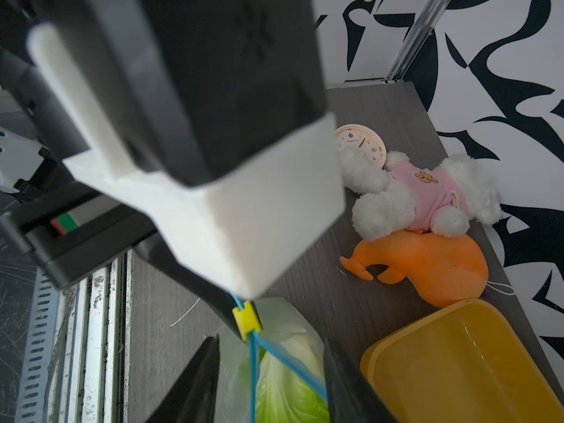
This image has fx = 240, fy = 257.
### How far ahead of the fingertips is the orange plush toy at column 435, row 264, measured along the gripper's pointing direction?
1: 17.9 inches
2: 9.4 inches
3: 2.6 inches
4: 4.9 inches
2

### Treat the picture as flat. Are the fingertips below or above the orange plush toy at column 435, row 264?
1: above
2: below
2

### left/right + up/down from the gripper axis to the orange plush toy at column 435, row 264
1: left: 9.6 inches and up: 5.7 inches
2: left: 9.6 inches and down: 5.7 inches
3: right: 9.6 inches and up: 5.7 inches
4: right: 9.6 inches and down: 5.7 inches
4

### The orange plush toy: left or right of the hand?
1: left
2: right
2

